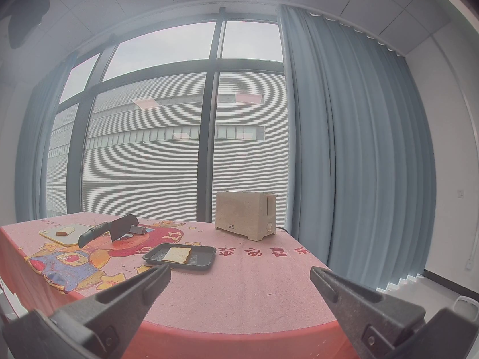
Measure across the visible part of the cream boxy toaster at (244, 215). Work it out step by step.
True size ≈ 23.8 cm
Opposite edges: (215, 215), (276, 217)
Size in pixels = √((276 - 215)² + (217 - 215)²) = 61 px
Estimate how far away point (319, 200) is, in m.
0.78
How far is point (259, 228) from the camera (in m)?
0.48
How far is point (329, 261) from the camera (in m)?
0.89
